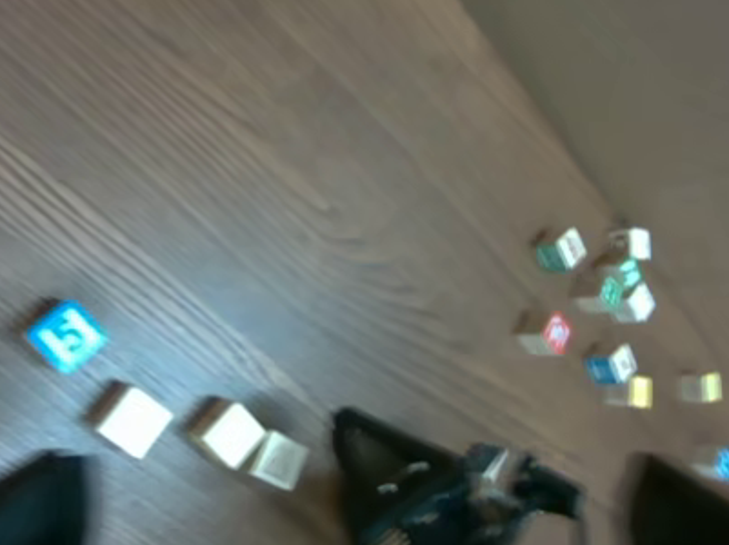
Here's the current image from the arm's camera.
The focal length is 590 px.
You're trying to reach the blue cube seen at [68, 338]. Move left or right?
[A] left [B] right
A
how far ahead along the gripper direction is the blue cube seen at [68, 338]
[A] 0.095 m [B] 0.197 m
B
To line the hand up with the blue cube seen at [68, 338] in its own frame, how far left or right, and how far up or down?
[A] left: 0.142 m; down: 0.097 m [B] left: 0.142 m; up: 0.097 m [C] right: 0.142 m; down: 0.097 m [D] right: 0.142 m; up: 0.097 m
A
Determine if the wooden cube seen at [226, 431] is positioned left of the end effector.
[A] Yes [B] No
A
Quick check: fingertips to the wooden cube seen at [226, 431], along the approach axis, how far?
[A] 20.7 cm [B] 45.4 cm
A
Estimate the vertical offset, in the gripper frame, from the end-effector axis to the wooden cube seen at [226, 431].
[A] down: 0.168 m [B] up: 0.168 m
A
